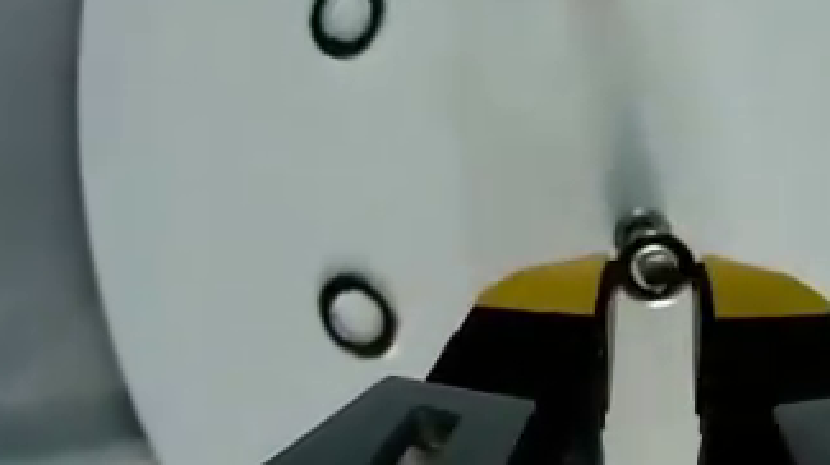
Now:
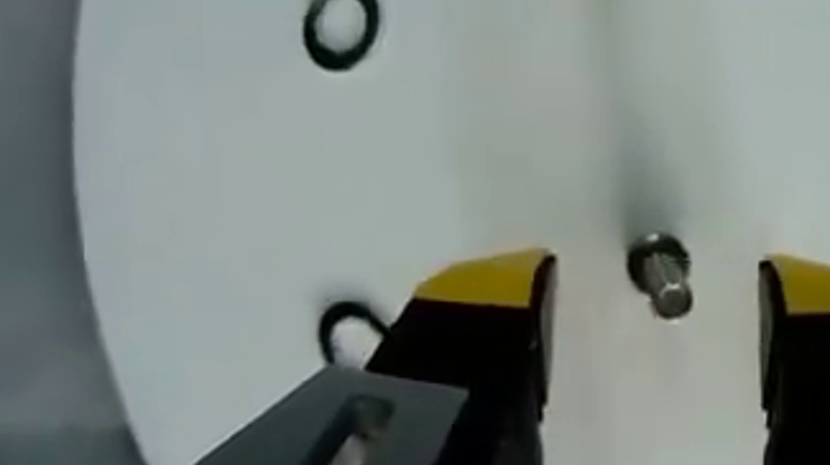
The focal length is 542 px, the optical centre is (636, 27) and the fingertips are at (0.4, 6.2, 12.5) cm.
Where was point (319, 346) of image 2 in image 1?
[321, 318]
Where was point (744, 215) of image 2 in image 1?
[722, 210]
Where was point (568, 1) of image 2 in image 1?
[562, 1]
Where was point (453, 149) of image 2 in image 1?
[452, 138]
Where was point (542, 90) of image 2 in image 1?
[537, 86]
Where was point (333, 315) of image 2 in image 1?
[333, 288]
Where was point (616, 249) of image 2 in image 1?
[605, 238]
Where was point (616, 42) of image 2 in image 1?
[608, 41]
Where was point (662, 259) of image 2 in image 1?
[648, 248]
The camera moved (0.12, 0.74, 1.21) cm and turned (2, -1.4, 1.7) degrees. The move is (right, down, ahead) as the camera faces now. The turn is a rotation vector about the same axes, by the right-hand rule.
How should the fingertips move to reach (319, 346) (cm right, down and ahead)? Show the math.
Match in image 1: (321, 318)
Lens distortion: too large to triangulate
Depth by eye ≈ 15.2 cm
Right of the camera ≈ -11.9 cm
Down from the camera ≈ 12.0 cm
Offset = (right, down, depth) − fingertips = (-11.9, 12.0, 15.2) − (0.4, 6.2, 12.5) = (-12.3, 5.8, 2.7) cm
Is that point where the fingertips would close? no
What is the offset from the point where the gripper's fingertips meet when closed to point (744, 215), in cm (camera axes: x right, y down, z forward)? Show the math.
Match in image 1: (722, 210)
Lens distortion: too large to triangulate
Depth by eye ≈ 17.1 cm
Right of the camera ≈ 3.6 cm
Down from the camera ≈ 6.3 cm
Offset = (right, down, depth) − fingertips = (3.6, 6.3, 17.1) − (0.4, 6.2, 12.5) = (3.2, 0.1, 4.6) cm
Is that point where the fingertips would close? no
